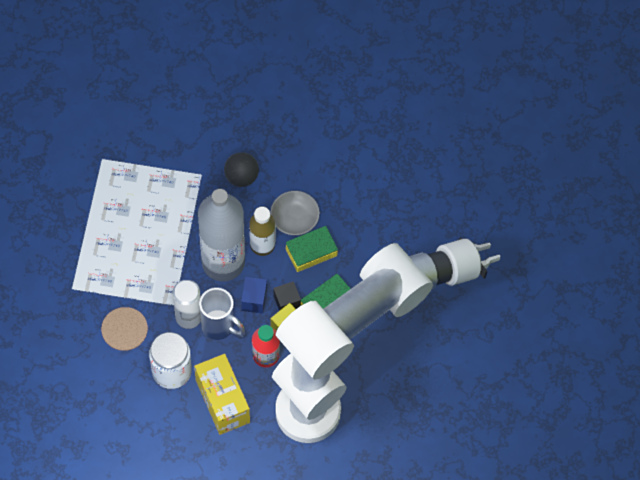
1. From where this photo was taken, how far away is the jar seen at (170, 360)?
13.7 ft
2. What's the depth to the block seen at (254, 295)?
14.1 ft
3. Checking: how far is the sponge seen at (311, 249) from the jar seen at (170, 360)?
1.3 ft
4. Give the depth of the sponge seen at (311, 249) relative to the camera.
14.3 ft
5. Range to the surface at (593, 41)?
15.1 ft
